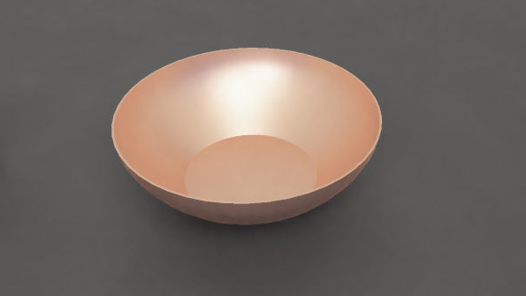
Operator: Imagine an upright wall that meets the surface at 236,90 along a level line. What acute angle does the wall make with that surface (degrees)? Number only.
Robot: 38
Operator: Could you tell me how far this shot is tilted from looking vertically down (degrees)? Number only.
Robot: 52
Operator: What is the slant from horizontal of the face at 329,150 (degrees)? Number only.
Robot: 43
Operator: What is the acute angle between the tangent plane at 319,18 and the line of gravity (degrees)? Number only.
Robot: 90
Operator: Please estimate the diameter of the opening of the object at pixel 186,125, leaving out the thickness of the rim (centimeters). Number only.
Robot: 17
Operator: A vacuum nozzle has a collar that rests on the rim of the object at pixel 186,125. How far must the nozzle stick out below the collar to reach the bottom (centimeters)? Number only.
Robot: 5
